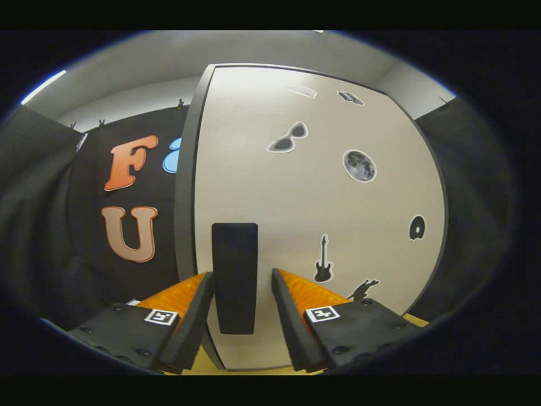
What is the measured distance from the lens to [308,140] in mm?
167

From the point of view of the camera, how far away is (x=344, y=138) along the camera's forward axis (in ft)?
0.580

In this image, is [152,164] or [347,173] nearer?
[347,173]

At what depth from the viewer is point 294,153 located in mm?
162

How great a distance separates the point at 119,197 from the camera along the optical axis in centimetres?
61.1

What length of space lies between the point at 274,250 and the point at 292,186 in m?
0.062

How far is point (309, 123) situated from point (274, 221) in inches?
4.74

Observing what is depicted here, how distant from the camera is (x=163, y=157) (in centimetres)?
67.7

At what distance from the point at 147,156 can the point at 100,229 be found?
1.522 ft

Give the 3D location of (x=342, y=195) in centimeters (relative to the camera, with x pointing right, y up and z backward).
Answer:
(6.8, 0.9, -16.4)

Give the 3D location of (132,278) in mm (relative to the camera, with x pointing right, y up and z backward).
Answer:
(-570, -368, -557)

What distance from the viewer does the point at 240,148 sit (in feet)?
0.505

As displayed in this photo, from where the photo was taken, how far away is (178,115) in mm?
770

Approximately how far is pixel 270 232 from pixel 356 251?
3.48 inches

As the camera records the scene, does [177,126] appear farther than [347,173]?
Yes

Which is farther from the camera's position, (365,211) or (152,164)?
(152,164)

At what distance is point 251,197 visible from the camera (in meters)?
0.148

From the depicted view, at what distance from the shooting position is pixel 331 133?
175 millimetres

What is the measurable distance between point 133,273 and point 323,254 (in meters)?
0.788

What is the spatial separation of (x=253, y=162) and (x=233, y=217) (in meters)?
0.057

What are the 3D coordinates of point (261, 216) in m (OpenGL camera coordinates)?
(-0.007, -0.012, -0.146)
